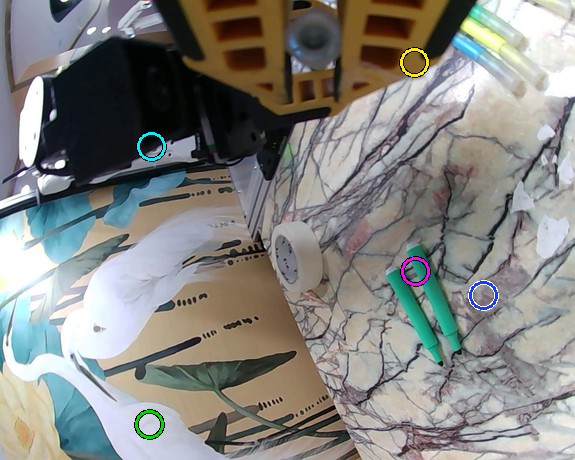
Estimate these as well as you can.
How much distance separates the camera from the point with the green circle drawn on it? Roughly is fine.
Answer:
45 cm.
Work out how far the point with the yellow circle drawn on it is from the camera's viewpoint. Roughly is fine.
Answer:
6 cm.
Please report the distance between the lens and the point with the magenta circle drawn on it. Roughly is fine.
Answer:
28 cm.
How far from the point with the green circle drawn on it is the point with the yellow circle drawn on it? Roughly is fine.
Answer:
68 cm.
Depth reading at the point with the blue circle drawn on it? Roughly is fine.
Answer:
23 cm.
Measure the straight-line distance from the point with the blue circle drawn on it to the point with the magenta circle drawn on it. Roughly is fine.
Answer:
7 cm.
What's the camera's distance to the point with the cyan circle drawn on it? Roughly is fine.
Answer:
8 cm.
